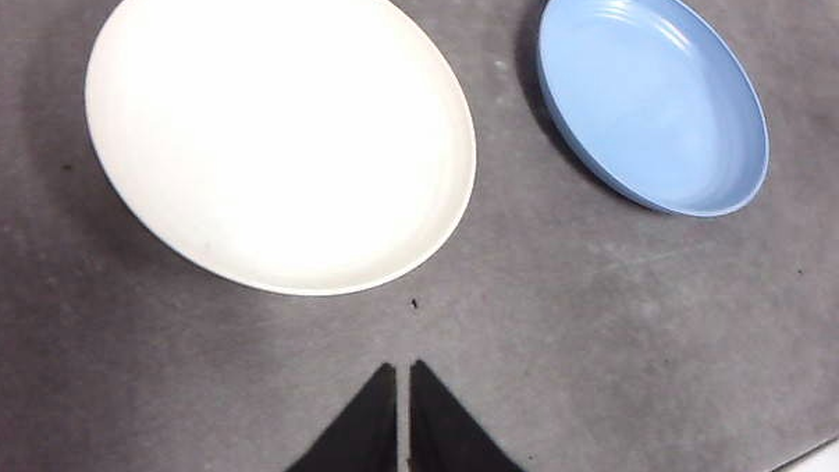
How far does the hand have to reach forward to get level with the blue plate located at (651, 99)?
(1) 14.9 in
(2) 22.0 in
(1) 14.9 in
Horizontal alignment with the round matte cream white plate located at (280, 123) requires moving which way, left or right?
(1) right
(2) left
(2) left
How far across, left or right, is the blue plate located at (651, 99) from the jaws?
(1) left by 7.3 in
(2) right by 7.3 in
(2) right by 7.3 in
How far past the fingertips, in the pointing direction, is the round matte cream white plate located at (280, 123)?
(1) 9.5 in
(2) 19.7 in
(1) 9.5 in
